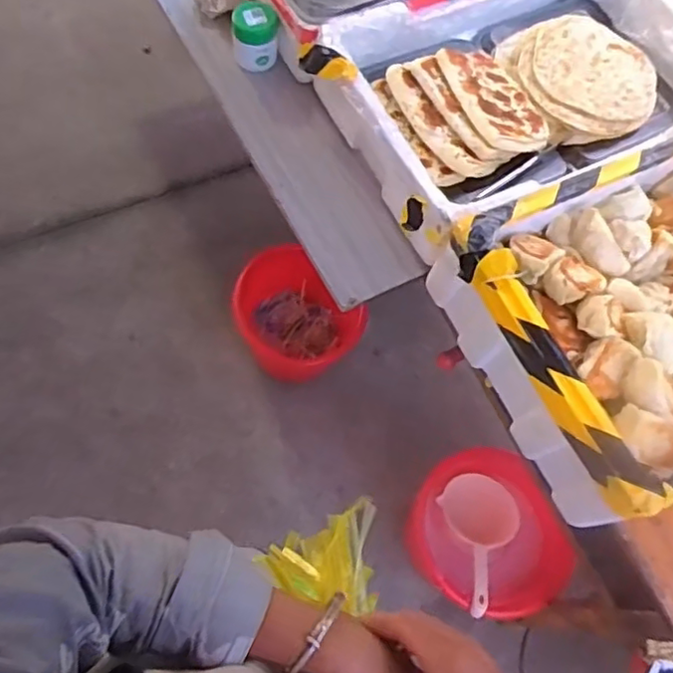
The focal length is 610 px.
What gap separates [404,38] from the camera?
1041 millimetres

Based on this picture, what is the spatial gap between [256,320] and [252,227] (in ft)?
1.028

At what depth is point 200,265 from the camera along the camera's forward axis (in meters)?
1.666

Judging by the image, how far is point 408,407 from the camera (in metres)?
1.612

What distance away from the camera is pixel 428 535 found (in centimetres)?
123.0

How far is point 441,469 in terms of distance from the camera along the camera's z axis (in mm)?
1299

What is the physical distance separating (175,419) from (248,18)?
925mm

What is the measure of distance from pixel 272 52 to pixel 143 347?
0.852 meters

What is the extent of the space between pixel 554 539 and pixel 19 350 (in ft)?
4.333

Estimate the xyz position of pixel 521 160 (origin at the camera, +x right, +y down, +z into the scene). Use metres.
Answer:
(0.293, -0.279, 0.997)

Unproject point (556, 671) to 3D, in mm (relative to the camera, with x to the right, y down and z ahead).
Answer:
(498, 762, 1399)

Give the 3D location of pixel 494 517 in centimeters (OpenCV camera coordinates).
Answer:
(33.2, 38.1, 130.0)

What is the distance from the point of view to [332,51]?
939mm

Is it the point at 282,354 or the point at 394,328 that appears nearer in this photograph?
the point at 282,354

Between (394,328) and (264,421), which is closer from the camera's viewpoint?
(264,421)

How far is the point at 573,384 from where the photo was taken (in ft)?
2.427

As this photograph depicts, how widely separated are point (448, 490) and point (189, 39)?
1017mm

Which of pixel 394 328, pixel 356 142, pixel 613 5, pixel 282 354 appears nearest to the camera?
pixel 356 142

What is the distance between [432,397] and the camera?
162.9 cm

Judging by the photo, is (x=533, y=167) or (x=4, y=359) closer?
(x=533, y=167)

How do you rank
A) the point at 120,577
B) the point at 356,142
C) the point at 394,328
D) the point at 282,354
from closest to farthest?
the point at 120,577, the point at 356,142, the point at 282,354, the point at 394,328

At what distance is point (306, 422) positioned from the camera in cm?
152.7

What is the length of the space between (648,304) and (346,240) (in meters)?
0.441
